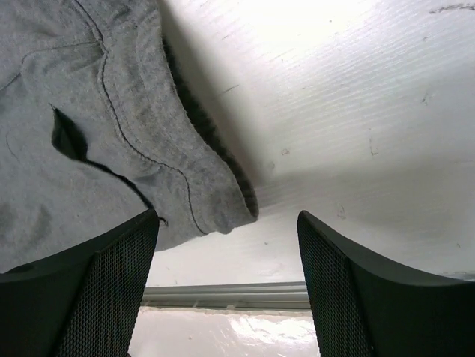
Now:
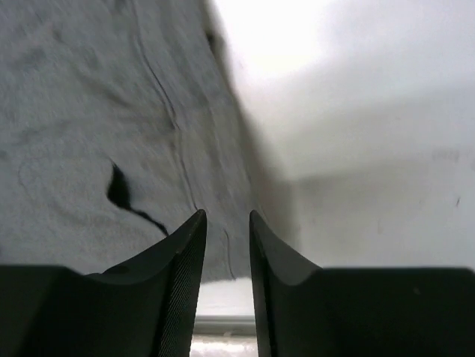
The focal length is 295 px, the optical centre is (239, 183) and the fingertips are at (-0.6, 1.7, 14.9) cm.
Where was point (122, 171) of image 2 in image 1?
[63, 112]
